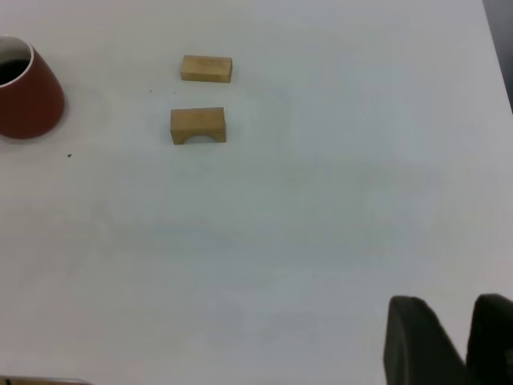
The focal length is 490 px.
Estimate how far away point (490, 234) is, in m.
0.514
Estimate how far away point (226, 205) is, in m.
0.528
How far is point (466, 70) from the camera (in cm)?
62.8
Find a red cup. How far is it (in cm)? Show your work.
Location: (28, 99)
Opposite edges: (32, 46), (32, 138)
Span in the image = 138 - 46 = 92 px
Physical span ≈ 10.1 cm
Depth = focal length × physical span / span in the image = 490 × 10.1 / 92 = 53.8 cm
